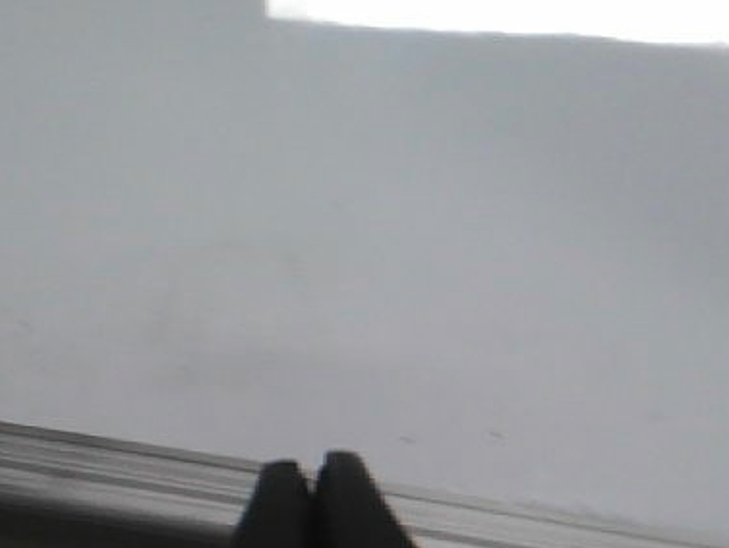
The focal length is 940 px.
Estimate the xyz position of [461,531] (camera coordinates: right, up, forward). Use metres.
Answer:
(0.024, -0.063, 0.235)

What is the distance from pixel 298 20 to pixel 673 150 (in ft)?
0.349

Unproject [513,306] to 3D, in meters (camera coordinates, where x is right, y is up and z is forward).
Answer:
(0.038, -0.008, 0.244)

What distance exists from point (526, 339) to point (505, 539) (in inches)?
1.93

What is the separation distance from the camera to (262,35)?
0.263 metres

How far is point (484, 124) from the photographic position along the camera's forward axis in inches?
10.04

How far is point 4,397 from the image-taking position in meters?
0.243

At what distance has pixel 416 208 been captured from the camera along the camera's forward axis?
0.250 m

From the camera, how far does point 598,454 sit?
23.5 centimetres

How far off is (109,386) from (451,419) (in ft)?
0.289

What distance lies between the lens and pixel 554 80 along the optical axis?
0.257 m

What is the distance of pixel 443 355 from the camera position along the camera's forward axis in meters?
0.242

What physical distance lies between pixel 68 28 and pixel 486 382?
5.98 inches

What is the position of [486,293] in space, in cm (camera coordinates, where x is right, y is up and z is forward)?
(3.1, -0.5, 24.5)

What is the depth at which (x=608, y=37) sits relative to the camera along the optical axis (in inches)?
10.20

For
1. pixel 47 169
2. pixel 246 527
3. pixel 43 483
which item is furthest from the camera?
pixel 47 169

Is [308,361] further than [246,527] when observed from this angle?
Yes

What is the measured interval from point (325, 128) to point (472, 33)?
48mm

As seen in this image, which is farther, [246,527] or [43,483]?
[43,483]

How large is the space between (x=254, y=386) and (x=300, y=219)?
4.6cm

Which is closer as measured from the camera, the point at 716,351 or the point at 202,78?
the point at 716,351

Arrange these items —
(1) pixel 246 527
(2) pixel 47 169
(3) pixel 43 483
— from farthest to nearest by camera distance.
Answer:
(2) pixel 47 169, (3) pixel 43 483, (1) pixel 246 527

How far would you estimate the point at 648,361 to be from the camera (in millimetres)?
240
